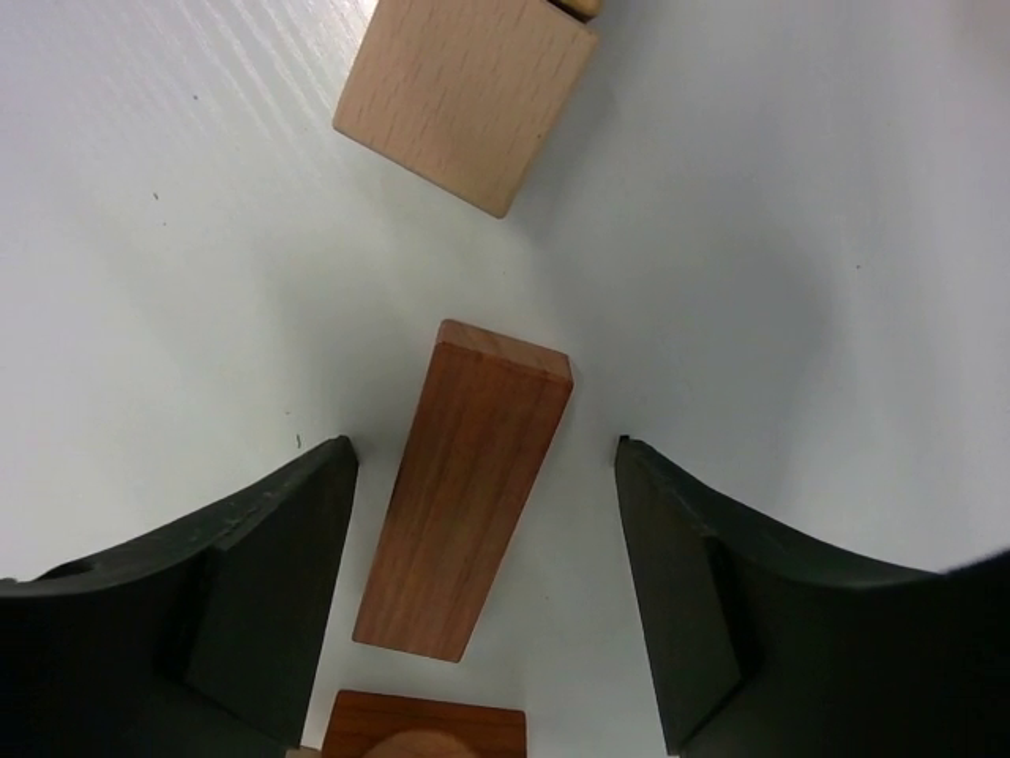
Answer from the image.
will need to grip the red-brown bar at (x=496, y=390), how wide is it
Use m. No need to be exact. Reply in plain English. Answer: My estimate is 0.03 meters.
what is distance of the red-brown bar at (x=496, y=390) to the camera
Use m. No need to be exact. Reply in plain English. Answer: The depth is 0.13 meters.
